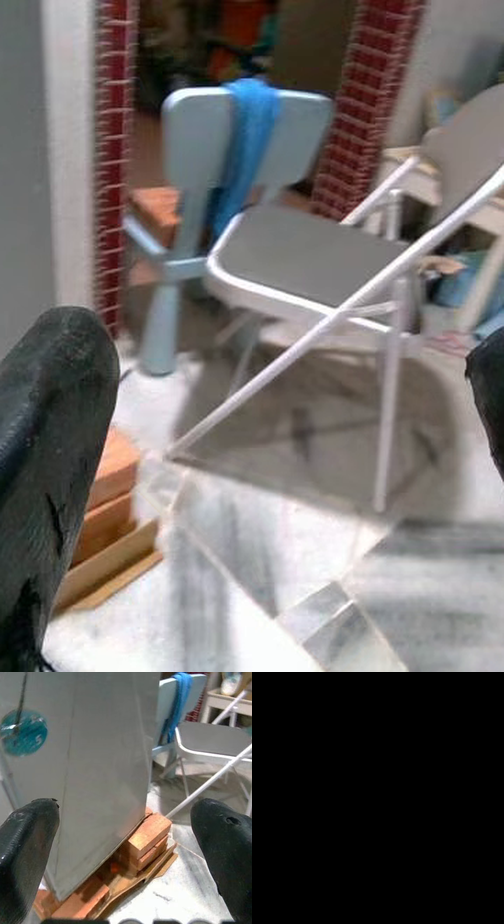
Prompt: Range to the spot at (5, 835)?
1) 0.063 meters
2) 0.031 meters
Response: 1

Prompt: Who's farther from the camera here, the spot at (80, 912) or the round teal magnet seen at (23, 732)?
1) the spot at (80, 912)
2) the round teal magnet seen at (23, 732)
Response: 1

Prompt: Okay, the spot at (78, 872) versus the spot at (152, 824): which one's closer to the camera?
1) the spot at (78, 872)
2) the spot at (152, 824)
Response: 1

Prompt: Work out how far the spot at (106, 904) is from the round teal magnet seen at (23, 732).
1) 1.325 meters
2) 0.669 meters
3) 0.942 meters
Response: 2

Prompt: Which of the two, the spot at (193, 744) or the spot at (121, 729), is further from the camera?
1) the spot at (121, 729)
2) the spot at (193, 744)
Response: 2

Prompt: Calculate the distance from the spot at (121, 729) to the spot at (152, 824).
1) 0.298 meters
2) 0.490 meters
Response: 2

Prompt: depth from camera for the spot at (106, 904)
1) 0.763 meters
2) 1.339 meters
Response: 1

